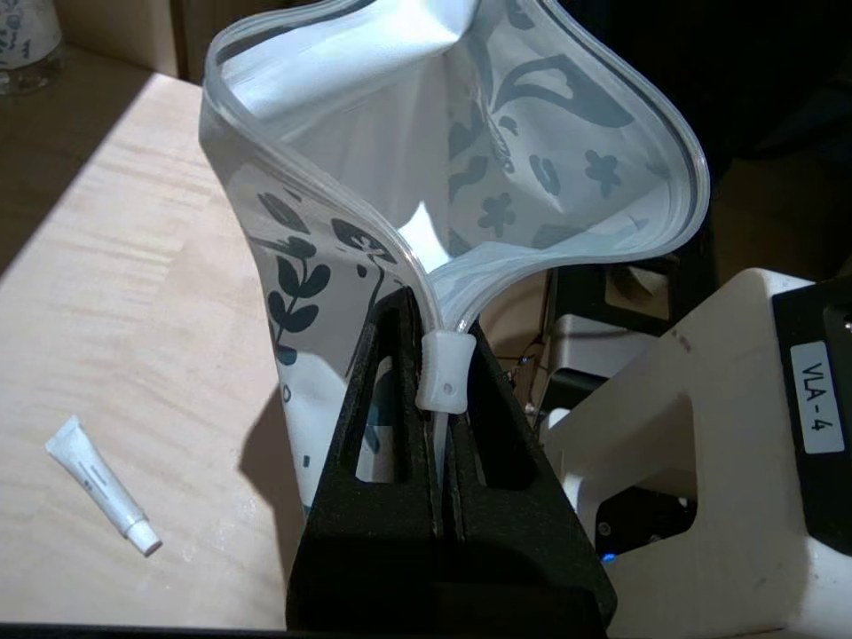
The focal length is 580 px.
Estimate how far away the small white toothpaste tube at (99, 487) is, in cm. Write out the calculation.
True size ≈ 7.4 cm
Edges: (58, 429), (147, 555)
Apparent size = √((147 − 58)² + (555 − 429)²) = 154 px
Depth = focal length × true size / apparent size = 580 × 7.4 / 154 = 27.9 cm
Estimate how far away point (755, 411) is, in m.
0.207
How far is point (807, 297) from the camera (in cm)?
20.4
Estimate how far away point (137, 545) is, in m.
0.257
